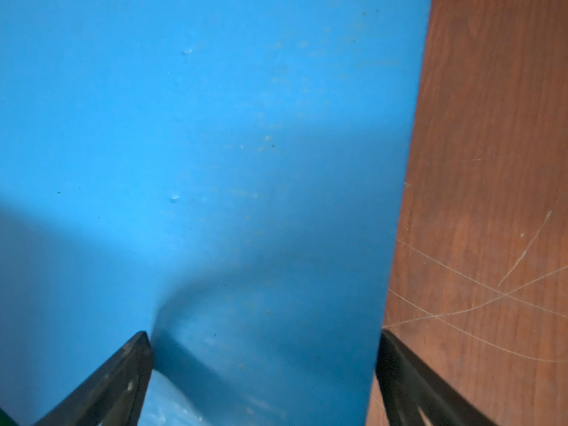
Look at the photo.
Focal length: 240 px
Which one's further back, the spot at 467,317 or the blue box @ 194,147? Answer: the spot at 467,317
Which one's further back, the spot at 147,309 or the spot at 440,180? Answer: the spot at 440,180
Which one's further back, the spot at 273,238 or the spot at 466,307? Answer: the spot at 466,307
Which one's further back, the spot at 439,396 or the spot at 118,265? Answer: the spot at 118,265
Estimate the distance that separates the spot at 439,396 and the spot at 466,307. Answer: 0.120 meters
